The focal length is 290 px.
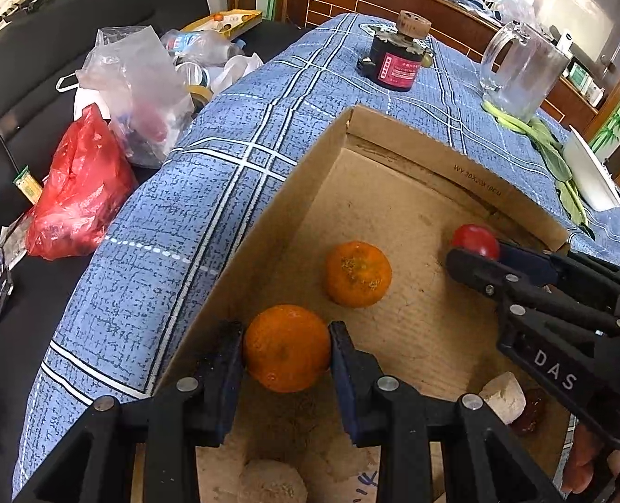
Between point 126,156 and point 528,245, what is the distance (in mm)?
650

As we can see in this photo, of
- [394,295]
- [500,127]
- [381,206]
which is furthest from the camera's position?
[500,127]

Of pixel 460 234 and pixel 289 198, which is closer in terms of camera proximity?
pixel 289 198

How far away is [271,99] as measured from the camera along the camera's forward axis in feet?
0.660

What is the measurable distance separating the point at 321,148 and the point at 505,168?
0.729 ft

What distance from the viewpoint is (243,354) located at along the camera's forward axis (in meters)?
0.099

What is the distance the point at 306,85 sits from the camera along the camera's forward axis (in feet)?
0.723

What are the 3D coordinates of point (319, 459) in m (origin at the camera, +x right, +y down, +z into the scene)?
(0.006, 0.094, 0.104)

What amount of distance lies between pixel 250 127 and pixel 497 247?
182 mm

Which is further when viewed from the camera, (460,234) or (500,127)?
(500,127)

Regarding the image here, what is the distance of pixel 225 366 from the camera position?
81 millimetres

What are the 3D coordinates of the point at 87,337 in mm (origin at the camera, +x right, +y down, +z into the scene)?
(-108, 42, 104)

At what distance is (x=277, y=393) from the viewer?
0.381 ft

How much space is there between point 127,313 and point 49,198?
1.402ft

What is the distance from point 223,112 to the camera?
187mm

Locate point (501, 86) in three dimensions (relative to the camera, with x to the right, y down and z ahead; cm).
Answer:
(26.7, -22.4, 27.5)

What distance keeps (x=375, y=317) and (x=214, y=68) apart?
2.539 feet

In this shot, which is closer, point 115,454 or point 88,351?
point 115,454

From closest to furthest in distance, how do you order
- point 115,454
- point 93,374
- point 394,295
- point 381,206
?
point 115,454 → point 93,374 → point 394,295 → point 381,206

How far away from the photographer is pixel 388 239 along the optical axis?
0.166m

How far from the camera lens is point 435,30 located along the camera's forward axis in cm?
61.5

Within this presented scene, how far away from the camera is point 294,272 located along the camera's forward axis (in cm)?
14.7

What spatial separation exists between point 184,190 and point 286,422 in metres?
0.136
